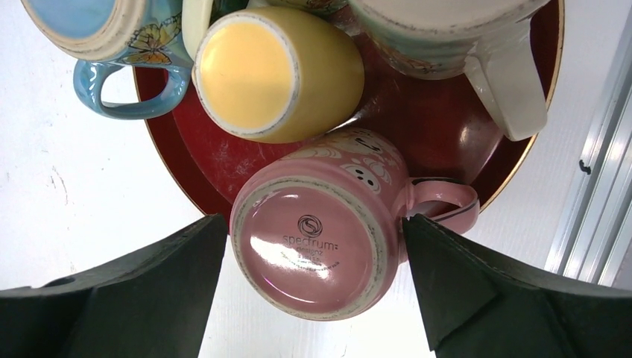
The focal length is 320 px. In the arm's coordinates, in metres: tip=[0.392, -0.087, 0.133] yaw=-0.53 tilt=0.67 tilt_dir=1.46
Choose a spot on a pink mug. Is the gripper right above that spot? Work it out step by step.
Pink mug: at (321, 206)
Where the gripper would land: (313, 220)
Gap right in the image ≈ 0.004 m
Gap up in the image ≈ 0.008 m
Image right, in the arm's axes = (cos(yaw), sin(yaw)) = (cos(-0.53), sin(-0.53)) = (0.863, -0.506)
Image up, in the arm's axes = (-sin(yaw), cos(yaw)) = (0.506, 0.863)
Move = gap right · image right + gap up · image up = 0.004 · (0.863, -0.506) + 0.008 · (0.506, 0.863) = (0.008, 0.005) m
New position = tip + move = (0.392, -0.087) + (0.008, 0.005) = (0.400, -0.082) m
Distance to move = √(0.008² + 0.005²) = 0.009 m
Lined up (within 0.02 m)? 0.009 < 0.02, so yes
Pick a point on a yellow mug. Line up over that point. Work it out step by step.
Yellow mug: at (279, 68)
Where the gripper would land: (313, 220)
Gap right in the image ≈ -0.019 m
Gap up in the image ≈ 0.068 m
Image right, in the arm's axes = (cos(yaw), sin(yaw)) = (cos(-0.53), sin(-0.53)) = (0.863, -0.506)
Image up, in the arm's axes = (-sin(yaw), cos(yaw)) = (0.506, 0.863)
Move = gap right · image right + gap up · image up = -0.019 · (0.863, -0.506) + 0.068 · (0.506, 0.863) = (0.018, 0.068) m
New position = tip + move = (0.392, -0.087) + (0.018, 0.068) = (0.410, -0.019) m
Distance to move = √(0.018² + 0.068²) = 0.070 m
Lined up before the move (within 0.02 m)? 0.070 ≥ 0.02, so no
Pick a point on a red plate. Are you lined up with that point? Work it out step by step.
Red plate: at (428, 115)
Where the gripper would land: (313, 220)
Gap right in the image ≈ 0.048 m
Gap up in the image ≈ 0.041 m
Image right, in the arm's axes = (cos(yaw), sin(yaw)) = (cos(-0.53), sin(-0.53)) = (0.863, -0.506)
Image up, in the arm's axes = (-sin(yaw), cos(yaw)) = (0.506, 0.863)
Move = gap right · image right + gap up · image up = 0.048 · (0.863, -0.506) + 0.041 · (0.506, 0.863) = (0.062, 0.011) m
New position = tip + move = (0.392, -0.087) + (0.062, 0.011) = (0.454, -0.076) m
Distance to move = √(0.062² + 0.011²) = 0.063 m
Lined up (within 0.02 m)? 0.063 ≥ 0.02, so no
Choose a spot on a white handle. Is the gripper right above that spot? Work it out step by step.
White handle: at (200, 22)
Where the gripper would land: (313, 220)
Gap right in the image ≈ -0.068 m
Gap up in the image ≈ 0.092 m
Image right, in the arm's axes = (cos(yaw), sin(yaw)) = (cos(-0.53), sin(-0.53)) = (0.863, -0.506)
Image up, in the arm's axes = (-sin(yaw), cos(yaw)) = (0.506, 0.863)
Move = gap right · image right + gap up · image up = -0.068 · (0.863, -0.506) + 0.092 · (0.506, 0.863) = (-0.012, 0.114) m
New position = tip + move = (0.392, -0.087) + (-0.012, 0.114) = (0.380, 0.027) m
Distance to move = √((-0.012)² + 0.114²) = 0.115 m
Lined up (within 0.02 m)? 0.115 ≥ 0.02, so no
